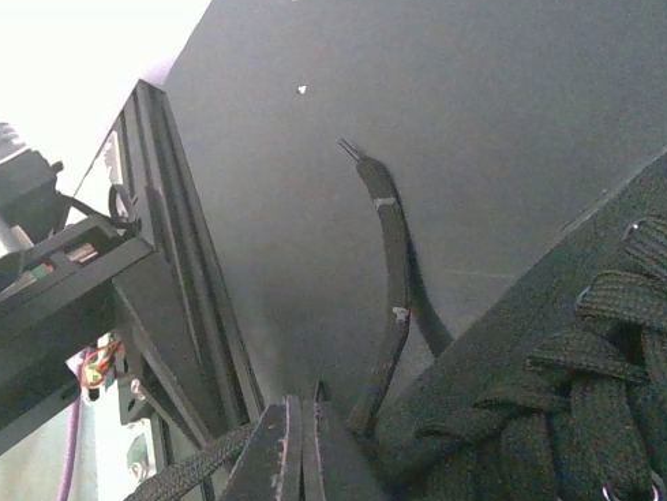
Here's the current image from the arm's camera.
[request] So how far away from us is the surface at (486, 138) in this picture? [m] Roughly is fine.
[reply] 0.20 meters
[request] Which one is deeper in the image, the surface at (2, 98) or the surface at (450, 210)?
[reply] The surface at (2, 98)
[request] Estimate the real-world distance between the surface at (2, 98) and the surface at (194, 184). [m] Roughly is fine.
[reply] 0.33 meters
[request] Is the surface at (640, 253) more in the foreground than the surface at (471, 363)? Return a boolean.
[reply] True
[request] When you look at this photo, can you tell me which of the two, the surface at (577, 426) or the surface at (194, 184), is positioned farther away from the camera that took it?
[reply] The surface at (194, 184)
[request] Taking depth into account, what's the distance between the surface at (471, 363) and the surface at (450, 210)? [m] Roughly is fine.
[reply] 0.08 meters
